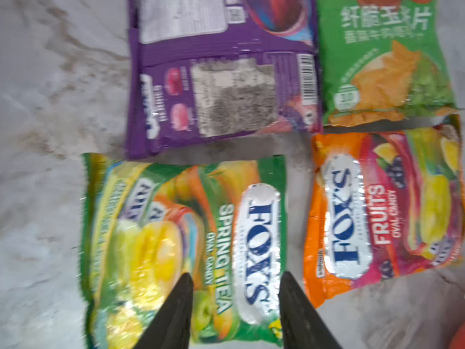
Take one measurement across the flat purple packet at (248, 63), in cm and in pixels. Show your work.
Actual size ≈ 13.6 cm
Endpoints: (132, 63), (315, 63)
Size in the image = 315 − 132 = 183 px
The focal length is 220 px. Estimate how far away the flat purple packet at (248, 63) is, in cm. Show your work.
Distance from the camera = focal length × actual size / size in the image = 220 × 13.6 / 183 = 16.3 cm
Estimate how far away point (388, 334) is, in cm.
20.8
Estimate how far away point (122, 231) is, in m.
0.14
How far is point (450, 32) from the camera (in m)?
0.22
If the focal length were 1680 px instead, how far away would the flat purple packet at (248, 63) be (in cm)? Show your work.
Distance from the camera = focal length × actual size / size in the image = 1680 × 13.6 / 183 = 124.9 cm
